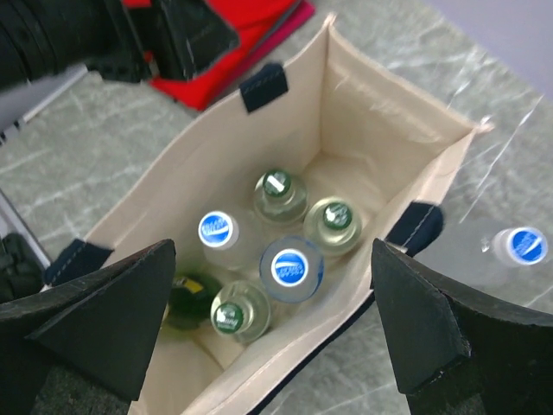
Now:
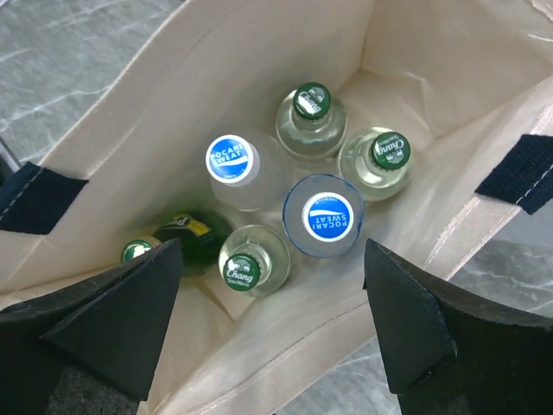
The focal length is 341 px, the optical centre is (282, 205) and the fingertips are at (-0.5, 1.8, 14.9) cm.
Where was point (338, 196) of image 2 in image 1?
[296, 252]
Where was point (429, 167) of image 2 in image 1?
[375, 226]
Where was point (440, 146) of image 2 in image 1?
[385, 208]
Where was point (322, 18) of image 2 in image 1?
[280, 125]
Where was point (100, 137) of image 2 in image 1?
[125, 219]
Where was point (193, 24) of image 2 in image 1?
[188, 143]
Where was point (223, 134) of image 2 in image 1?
[210, 211]
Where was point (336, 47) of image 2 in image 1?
[295, 140]
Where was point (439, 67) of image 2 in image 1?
[374, 150]
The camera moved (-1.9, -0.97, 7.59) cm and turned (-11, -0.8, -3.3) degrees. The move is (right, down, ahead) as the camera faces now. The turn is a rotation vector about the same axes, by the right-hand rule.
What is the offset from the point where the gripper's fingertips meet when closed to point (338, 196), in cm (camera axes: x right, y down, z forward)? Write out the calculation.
In image 1: (296, 252)
Lens distortion: small
Corrected for the turn = (296, 252) rotated by (11, 0.8, 3.3) degrees = (300, 187)
Parallax in x = 300 − 338 = -38 px
Pixels from centre = 300 − 282 = 18 px
Depth = (focal length × move right − pixels from centre × move ahead) ÷ parallax = (341 × (-1.9) − 18 × 7.59) ÷ (-38) = (-647.9 − 136.62) ÷ (-38) = -784.52 ÷ (-38) = 20.6 cm
Right of the camera = (x − centre x) × depth ÷ focal length = (338 − 282) × 20.6 ÷ 341 = 3.4 cm
Down from the camera = (y − centre y) × depth ÷ focal length = (196 − 205) × 20.6 ÷ 341 = -0.5 cm
From the fingertips = (right, down, depth) − fingertips = (3.4, -0.5, 20.6) − (-0.5, 1.8, 14.9) = (3.9, -2.3, 5.7) cm
If I closed now, would that point be between the fingertips? no
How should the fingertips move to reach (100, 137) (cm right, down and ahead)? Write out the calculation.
In image 1: (125, 219)
Lens distortion: small
Corrected for the turn = (125, 219) rotated by (11, 0.8, 3.3) degrees = (130, 144)
Parallax in x = 130 − 100 = 30 px
Pixels from centre = 130 − 282 = -152 px
Depth = (focal length × move right − pixels from centre × move ahead) ÷ parallax = (341 × (-1.9) − (-152) × 7.59) ÷ 30 = (-647.9 − (-1153.68)) ÷ 30 = 505.78 ÷ 30 = 16.9 cm
Right of the camera = (x − centre x) × depth ÷ focal length = (100 − 282) × 16.9 ÷ 341 = -9.0 cm
Down from the camera = (y − centre y) × depth ÷ focal length = (137 − 205) × 16.9 ÷ 341 = -3.4 cm
From the fingertips = (right, down, depth) − fingertips = (-9.0, -3.4, 16.9) − (-0.5, 1.8, 14.9) = (-8.5, -5.2, 2.0) cm
If I closed now, would that point be between the fingertips? no
